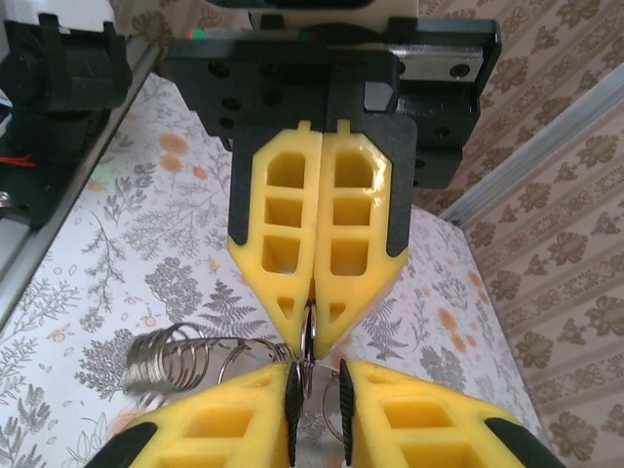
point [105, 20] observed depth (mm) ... 319
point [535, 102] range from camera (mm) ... 734
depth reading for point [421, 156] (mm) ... 147
